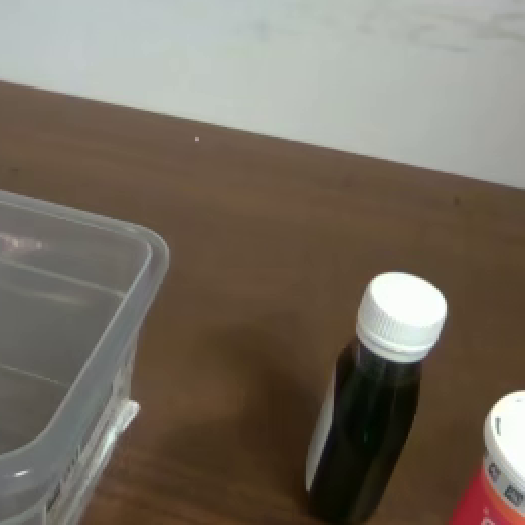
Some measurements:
the black bottle, width
(Unit: millimetres)
Just about 32 mm.

Estimate how far from the lens the black bottle is. (Unit: millimetres)
About 243 mm from the camera.

